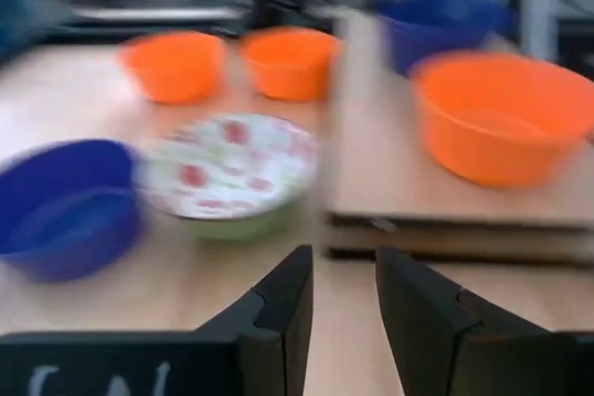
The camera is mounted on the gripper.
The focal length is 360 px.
Q1. Would cropping away the right half of this picture keep the blue bowl at pixel (53, 219) in view?
A1. Yes.

Q2. Should the camera swing right or left to carry the orange bowl at pixel (193, 66) away from the centre of the view?
A2. Right.

